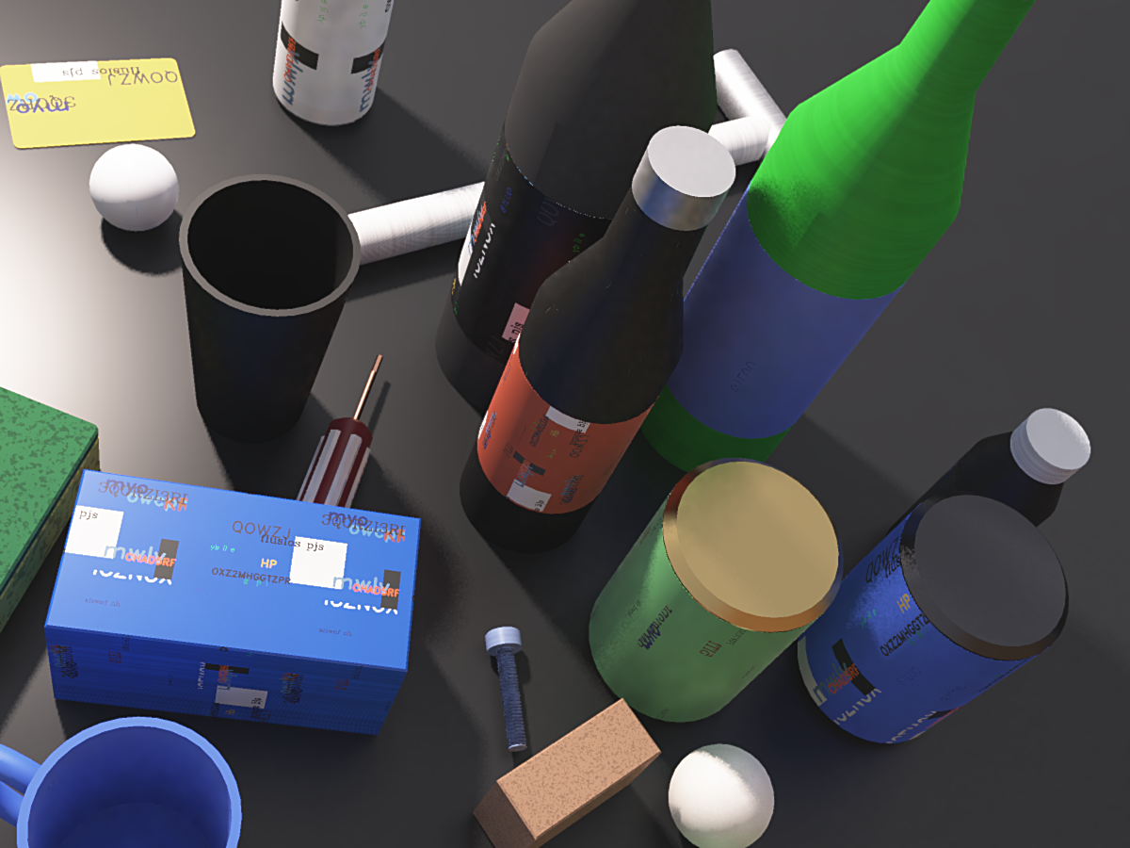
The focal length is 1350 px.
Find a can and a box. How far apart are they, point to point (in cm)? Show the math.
Can: pixel (933, 618), depth ≈ 52.0 cm
Box: pixel (232, 605), depth ≈ 48.5 cm
Gap in the image plane ≈ 26.2 cm
Depth gap = 52.0 - 48.5 = 3.5 cm
Distance = sqrt(gap in the image plane^2 + depth gap^2) = sqrt(26.2^2 + 3.5^2) = 26.4 cm
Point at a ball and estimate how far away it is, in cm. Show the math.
Pixel: (720, 797)
Edges: (669, 795), (773, 795)
Span in pixels = 773 - 669 = 104 px
Actual span ≈ 4.2 cm
Distance = focal length * actual span / span in pixels = 1350 * 4.2 / 104 = 54.5 cm
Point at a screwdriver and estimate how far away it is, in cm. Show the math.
Pixel: (340, 457)
Edges: (329, 424), (371, 440)
Span in pixels = sqrt((371 - 329)^2 + (440 - 424)^2) = 45 px
Actual span ≈ 2.0 cm
Distance = focal length * actual span / span in pixels = 1350 * 2.0 / 45 = 60.0 cm
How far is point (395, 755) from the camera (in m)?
0.547
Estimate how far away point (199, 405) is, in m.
0.597
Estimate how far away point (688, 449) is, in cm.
64.3
